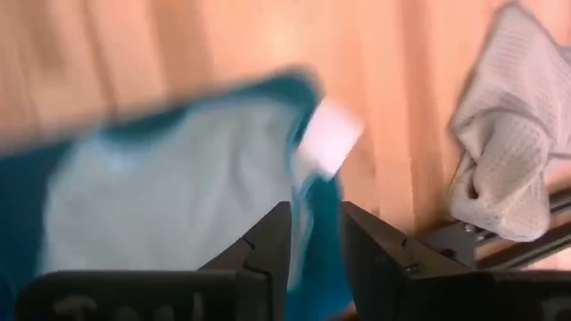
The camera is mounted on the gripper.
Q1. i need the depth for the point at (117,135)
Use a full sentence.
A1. Looking through the camera, the point at (117,135) is about 21.9 centimeters away.

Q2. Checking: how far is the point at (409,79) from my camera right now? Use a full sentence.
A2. The camera is separated from the point at (409,79) by 29.3 centimeters.

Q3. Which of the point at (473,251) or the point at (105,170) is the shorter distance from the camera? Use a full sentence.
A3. Comparing how far the point at (473,251) and the point at (105,170) are from the camera, the nearer is the point at (105,170).

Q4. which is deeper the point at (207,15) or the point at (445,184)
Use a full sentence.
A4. For the point at (207,15) versus the point at (445,184), the deeper object is the point at (445,184).

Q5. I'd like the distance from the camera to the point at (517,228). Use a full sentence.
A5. The depth of the point at (517,228) is 29.5 centimeters.

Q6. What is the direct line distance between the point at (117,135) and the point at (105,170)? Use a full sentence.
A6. The distance separating the point at (117,135) and the point at (105,170) is roughly 2.9 centimeters.

